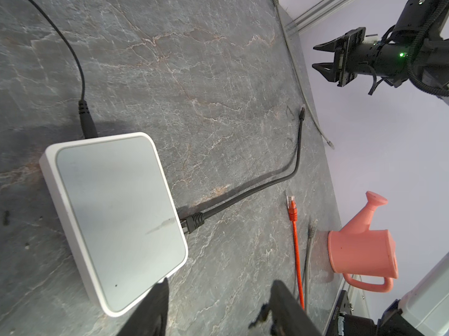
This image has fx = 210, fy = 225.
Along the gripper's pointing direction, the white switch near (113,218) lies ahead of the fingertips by 4.9 cm.
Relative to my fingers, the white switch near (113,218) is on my left.
